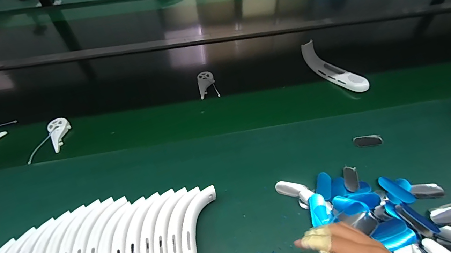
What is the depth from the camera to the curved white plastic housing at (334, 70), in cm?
64.0
